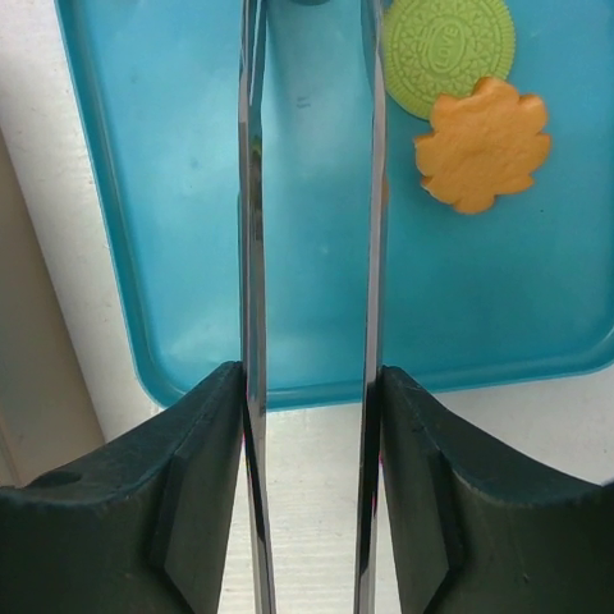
Ignoring the half of the frame that the green cookie is in, which half remains to look at, left or right?
Left.

Suppose the green cookie gets flicked horizontally so it crosses the whole picture before leaving. Does it go left or right?
Left.

